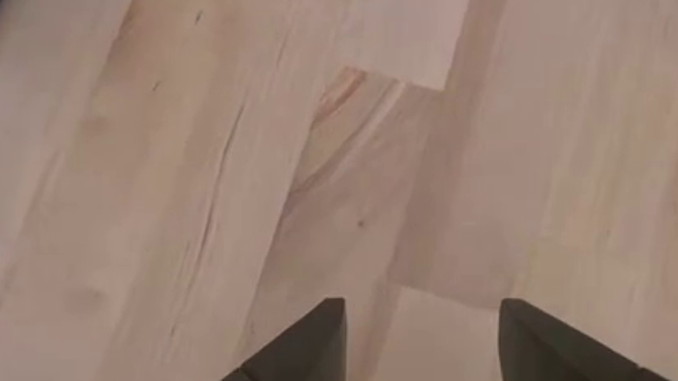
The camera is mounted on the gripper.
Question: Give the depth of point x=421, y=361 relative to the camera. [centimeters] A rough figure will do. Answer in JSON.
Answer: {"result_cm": 19}

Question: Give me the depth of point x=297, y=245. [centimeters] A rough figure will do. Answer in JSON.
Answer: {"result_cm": 20}

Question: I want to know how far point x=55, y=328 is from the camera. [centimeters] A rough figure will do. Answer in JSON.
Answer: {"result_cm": 21}

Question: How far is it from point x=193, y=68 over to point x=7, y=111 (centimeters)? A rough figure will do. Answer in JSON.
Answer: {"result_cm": 8}

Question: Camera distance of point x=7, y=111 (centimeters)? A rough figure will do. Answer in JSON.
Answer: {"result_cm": 23}

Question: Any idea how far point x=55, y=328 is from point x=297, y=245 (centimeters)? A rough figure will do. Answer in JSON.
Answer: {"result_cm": 10}

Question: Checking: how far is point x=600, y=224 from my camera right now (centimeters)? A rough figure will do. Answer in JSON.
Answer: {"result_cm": 19}

